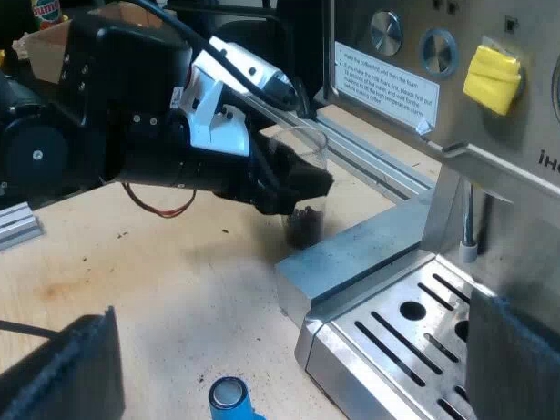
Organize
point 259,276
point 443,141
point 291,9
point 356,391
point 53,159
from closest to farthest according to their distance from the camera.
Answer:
point 443,141 < point 53,159 < point 356,391 < point 259,276 < point 291,9

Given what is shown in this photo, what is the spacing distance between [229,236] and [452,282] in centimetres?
23.8

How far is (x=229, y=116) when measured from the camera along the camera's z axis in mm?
433

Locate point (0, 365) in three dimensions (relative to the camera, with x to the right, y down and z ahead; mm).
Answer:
(-227, 127, 456)

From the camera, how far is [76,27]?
32.0 cm

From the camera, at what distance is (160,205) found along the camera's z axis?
2.034 ft

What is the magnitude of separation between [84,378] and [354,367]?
0.993 ft

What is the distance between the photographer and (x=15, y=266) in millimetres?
554

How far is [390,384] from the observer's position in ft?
1.155

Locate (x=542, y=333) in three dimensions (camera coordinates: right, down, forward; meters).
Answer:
(0.040, 0.019, 0.086)

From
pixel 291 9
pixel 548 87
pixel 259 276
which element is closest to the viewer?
pixel 548 87

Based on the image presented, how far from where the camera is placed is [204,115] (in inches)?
15.76

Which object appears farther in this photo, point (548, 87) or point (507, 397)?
point (548, 87)

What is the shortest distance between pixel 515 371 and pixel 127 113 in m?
0.294

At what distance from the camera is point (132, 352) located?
0.459 metres

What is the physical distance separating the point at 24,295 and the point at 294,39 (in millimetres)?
794

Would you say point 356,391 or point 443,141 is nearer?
point 443,141

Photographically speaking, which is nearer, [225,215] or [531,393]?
[531,393]

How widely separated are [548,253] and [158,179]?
0.264m

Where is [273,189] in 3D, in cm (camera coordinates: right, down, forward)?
(-0.5, -1.6, 41.8)

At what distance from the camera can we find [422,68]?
0.239 meters

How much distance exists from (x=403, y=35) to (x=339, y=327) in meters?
0.220

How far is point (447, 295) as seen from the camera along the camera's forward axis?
410mm
